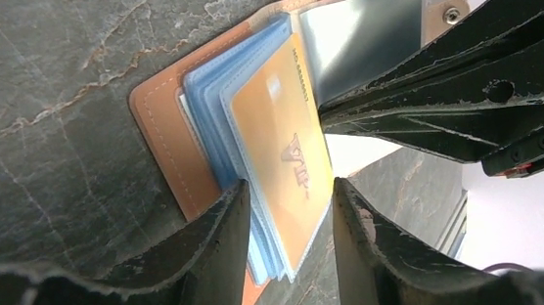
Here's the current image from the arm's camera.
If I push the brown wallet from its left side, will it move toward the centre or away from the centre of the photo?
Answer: toward the centre
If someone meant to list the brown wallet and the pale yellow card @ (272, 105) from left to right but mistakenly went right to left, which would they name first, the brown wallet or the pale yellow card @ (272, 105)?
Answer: the pale yellow card
